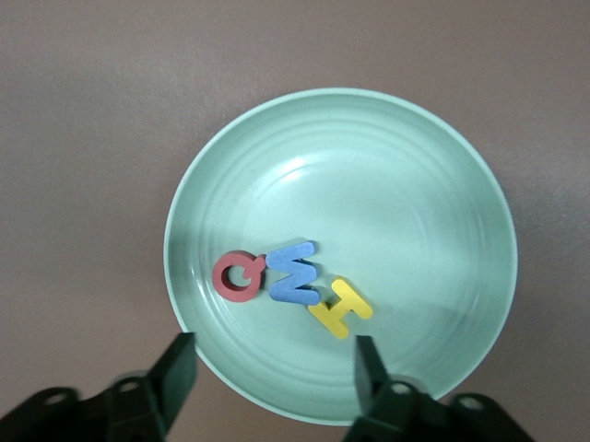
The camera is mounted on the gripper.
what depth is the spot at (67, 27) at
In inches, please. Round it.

9 in

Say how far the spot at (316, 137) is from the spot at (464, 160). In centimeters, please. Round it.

8 cm

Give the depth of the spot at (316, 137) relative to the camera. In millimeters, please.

209 mm

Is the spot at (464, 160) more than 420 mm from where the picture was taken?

no

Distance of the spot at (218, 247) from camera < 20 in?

yes

